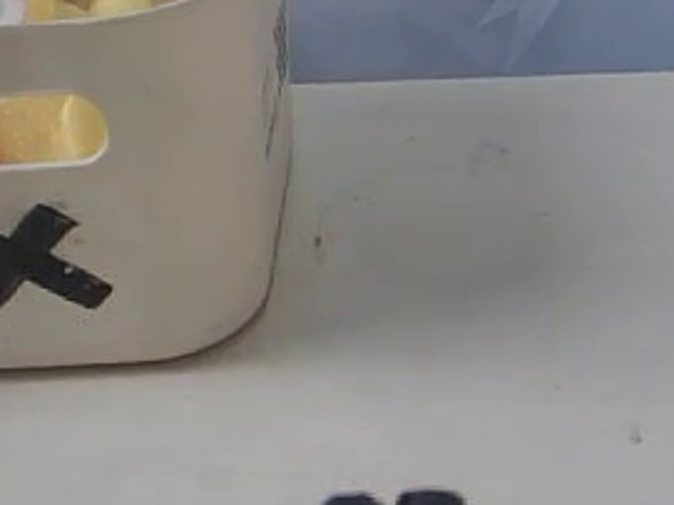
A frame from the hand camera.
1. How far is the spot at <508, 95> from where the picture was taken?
66.9cm
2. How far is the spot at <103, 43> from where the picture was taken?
39.2cm
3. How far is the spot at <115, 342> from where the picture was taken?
46.6cm
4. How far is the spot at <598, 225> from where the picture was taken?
54.2cm
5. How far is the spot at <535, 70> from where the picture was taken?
80.5cm
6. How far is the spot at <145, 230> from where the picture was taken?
43.8cm
